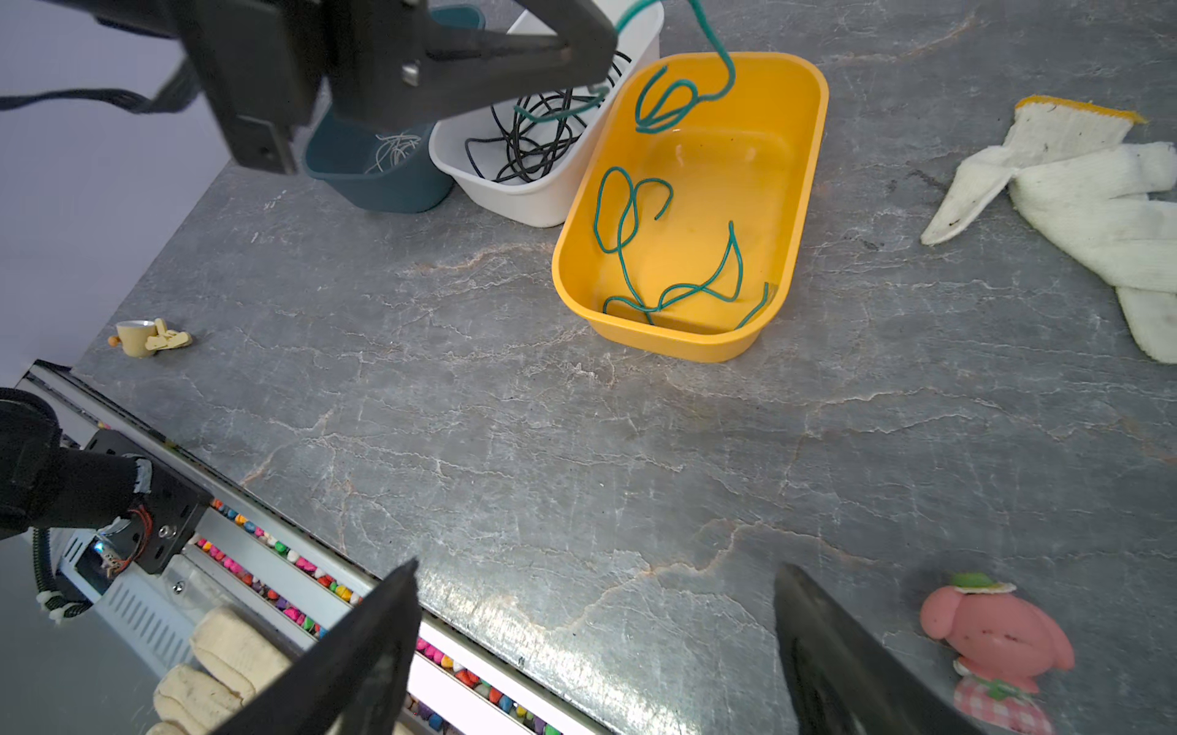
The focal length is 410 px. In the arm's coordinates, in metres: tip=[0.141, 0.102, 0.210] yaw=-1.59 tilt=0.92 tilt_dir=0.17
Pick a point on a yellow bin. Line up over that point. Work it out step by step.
Yellow bin: at (737, 157)
Where the gripper would land: (666, 567)
Offset right in the picture ≈ 0.091 m
Offset up in the picture ≈ 0.314 m
Picture right, in the arm's axes = (cos(yaw), sin(yaw)) = (cos(-1.59), sin(-1.59)) = (-0.019, -1.000)
Picture up, in the arm's axes = (-sin(yaw), cos(yaw)) = (1.000, -0.019)
Move = offset right * picture right + offset up * picture up = 0.091 * (-0.019, -1.000) + 0.314 * (1.000, -0.019) = (0.312, -0.097) m
Goal = tip + move = (0.141, 0.102) + (0.312, -0.097) = (0.453, 0.005) m
Length of the move = sqrt(0.312^2 + (-0.097)^2) = 0.327 m
Lined up before the move (within 0.02 m)? 0.327 >= 0.02, so no
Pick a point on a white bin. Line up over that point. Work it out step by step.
White bin: at (537, 203)
Where the gripper would land: (666, 567)
Offset right in the picture ≈ -0.085 m
Offset up in the picture ≈ 0.268 m
Picture right, in the arm's axes = (cos(yaw), sin(yaw)) = (cos(-1.59), sin(-1.59)) = (-0.019, -1.000)
Picture up, in the arm's axes = (-sin(yaw), cos(yaw)) = (1.000, -0.019)
Move = offset right * picture right + offset up * picture up = -0.085 * (-0.019, -1.000) + 0.268 * (1.000, -0.019) = (0.270, 0.080) m
Goal = tip + move = (0.141, 0.102) + (0.270, 0.080) = (0.411, 0.182) m
Length of the move = sqrt(0.270^2 + 0.080^2) = 0.282 m
Lined up before the move (within 0.02 m)? 0.282 >= 0.02, so no
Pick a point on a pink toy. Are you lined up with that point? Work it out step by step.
Pink toy: at (1007, 639)
Where the gripper would land: (666, 567)
Offset right in the picture ≈ 0.159 m
Offset up in the picture ≈ -0.029 m
Picture right, in the arm's axes = (cos(yaw), sin(yaw)) = (cos(-1.59), sin(-1.59)) = (-0.019, -1.000)
Picture up, in the arm's axes = (-sin(yaw), cos(yaw)) = (1.000, -0.019)
Move = offset right * picture right + offset up * picture up = 0.159 * (-0.019, -1.000) + (-0.029) * (1.000, -0.019) = (-0.032, -0.158) m
Goal = tip + move = (0.141, 0.102) + (-0.032, -0.158) = (0.109, -0.056) m
Length of the move = sqrt((-0.032)^2 + (-0.158)^2) = 0.161 m
Lined up (within 0.02 m)? 0.161 >= 0.02, so no
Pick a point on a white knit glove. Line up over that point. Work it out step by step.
White knit glove: at (1081, 182)
Where the gripper would land: (666, 567)
Offset right in the picture ≈ 0.291 m
Offset up in the picture ≈ 0.213 m
Picture right, in the arm's axes = (cos(yaw), sin(yaw)) = (cos(-1.59), sin(-1.59)) = (-0.019, -1.000)
Picture up, in the arm's axes = (-sin(yaw), cos(yaw)) = (1.000, -0.019)
Move = offset right * picture right + offset up * picture up = 0.291 * (-0.019, -1.000) + 0.213 * (1.000, -0.019) = (0.207, -0.295) m
Goal = tip + move = (0.141, 0.102) + (0.207, -0.295) = (0.348, -0.193) m
Length of the move = sqrt(0.207^2 + (-0.295)^2) = 0.360 m
Lined up before the move (within 0.02 m)? 0.360 >= 0.02, so no
